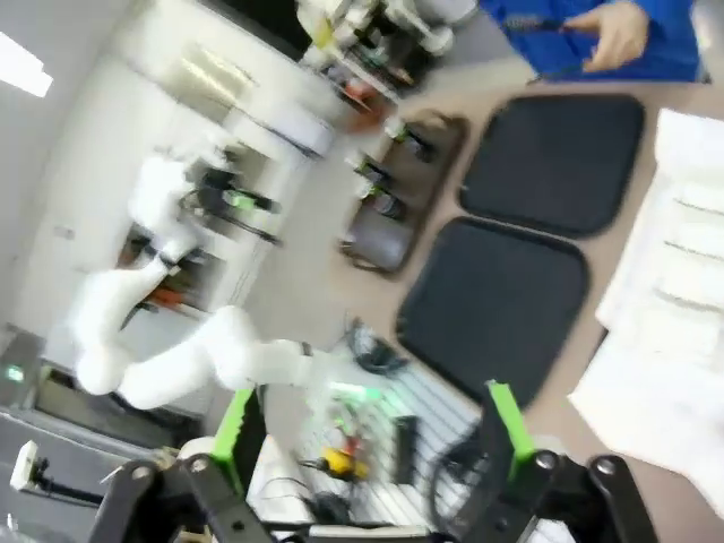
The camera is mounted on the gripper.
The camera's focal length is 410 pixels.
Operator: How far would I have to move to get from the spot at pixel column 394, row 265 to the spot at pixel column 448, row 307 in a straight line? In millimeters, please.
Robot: around 194 mm
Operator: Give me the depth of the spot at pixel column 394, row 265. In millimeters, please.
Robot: around 847 mm
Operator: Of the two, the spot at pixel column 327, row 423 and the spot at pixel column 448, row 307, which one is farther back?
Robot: the spot at pixel column 327, row 423
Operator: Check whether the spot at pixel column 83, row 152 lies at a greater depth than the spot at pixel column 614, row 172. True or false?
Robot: true
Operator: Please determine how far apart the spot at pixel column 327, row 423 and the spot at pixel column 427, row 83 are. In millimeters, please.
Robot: around 2507 mm
